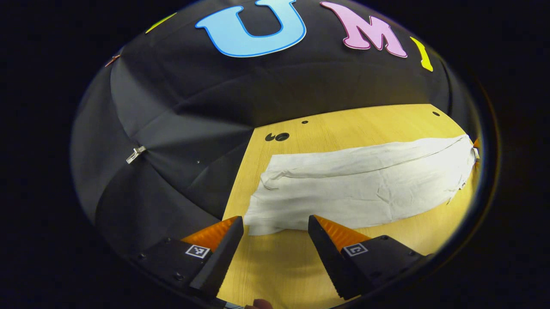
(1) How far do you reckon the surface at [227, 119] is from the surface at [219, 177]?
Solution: About 295 millimeters, straight-line.
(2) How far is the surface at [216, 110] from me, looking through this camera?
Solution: Maybe 497 millimeters.
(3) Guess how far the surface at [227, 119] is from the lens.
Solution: It's about 556 millimeters away.
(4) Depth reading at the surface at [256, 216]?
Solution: Close to 257 millimeters.
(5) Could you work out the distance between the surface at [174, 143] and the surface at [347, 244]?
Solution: My estimate is 642 millimeters.
